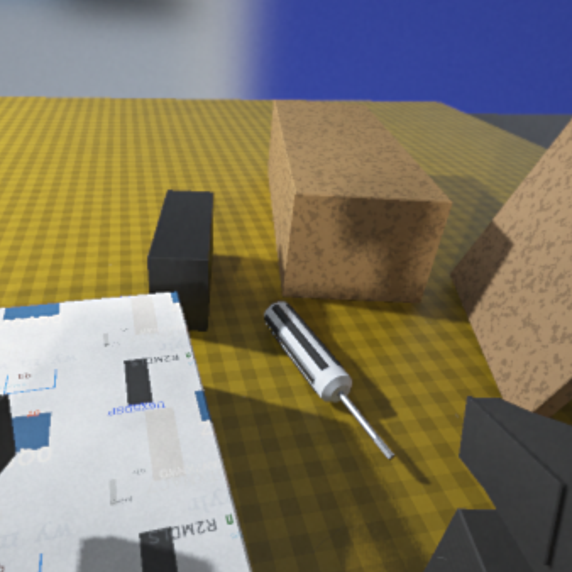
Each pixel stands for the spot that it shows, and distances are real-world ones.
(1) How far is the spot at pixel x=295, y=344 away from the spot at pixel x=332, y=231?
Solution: About 7.3 cm.
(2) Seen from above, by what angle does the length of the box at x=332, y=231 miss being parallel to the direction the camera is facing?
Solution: About 8 degrees.
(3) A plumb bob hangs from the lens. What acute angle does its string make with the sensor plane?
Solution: About 32 degrees.
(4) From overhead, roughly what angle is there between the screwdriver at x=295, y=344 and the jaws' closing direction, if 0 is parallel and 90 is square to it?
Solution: About 67 degrees.
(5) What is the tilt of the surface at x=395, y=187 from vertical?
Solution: About 90 degrees.
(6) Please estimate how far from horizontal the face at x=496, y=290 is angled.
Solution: About 71 degrees.
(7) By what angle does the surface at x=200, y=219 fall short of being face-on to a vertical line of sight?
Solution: About 0 degrees.
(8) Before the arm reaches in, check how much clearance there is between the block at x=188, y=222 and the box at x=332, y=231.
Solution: About 4.4 cm.
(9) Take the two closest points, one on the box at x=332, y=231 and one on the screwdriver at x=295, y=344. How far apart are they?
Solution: About 2.5 cm.
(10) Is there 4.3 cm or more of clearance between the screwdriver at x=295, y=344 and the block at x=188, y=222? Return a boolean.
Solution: False
